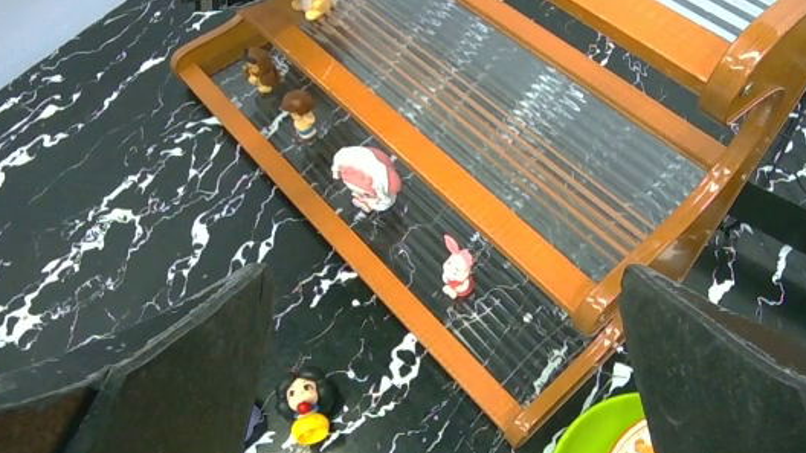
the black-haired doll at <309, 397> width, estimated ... 4.4 cm
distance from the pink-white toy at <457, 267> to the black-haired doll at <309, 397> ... 13.5 cm
